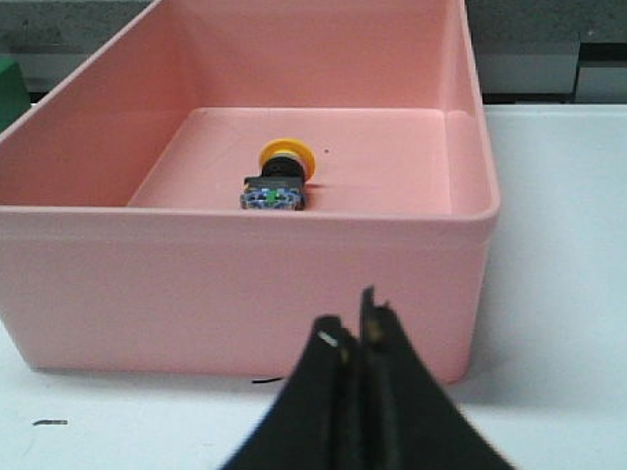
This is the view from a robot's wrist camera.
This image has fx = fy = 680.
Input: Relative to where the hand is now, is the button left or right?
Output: Looks like left.
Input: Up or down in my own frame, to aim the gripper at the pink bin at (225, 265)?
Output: The gripper should go down.
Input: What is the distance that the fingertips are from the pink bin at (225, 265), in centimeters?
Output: 18.5 cm.
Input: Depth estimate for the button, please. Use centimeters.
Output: It's about 43.5 cm away.
